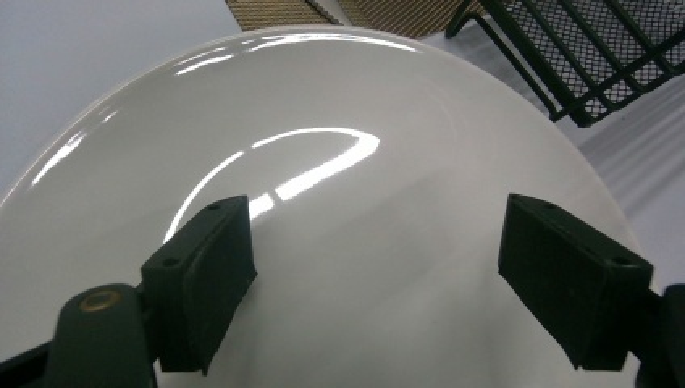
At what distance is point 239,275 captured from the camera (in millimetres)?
83

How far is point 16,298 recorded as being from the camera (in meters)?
0.092

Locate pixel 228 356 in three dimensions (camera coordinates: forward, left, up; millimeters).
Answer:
(109, 35, -51)

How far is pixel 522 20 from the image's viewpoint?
143 millimetres

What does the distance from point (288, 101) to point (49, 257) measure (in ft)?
0.291

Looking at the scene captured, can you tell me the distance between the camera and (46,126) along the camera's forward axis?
0.122 m

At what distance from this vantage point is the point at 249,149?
0.129m

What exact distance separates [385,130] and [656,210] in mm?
135

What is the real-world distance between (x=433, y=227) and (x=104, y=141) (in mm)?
116

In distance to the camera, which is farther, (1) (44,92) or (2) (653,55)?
(1) (44,92)

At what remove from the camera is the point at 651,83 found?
11.5 cm

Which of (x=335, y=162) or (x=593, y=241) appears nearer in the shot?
(x=593, y=241)

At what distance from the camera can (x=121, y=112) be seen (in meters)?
0.111

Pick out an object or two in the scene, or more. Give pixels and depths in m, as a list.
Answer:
- plate (323, 104): 0.135 m

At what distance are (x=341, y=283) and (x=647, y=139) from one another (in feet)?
0.566

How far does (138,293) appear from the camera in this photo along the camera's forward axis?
61 mm

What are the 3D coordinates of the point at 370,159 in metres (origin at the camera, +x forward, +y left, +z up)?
(0.137, -0.012, 0.013)
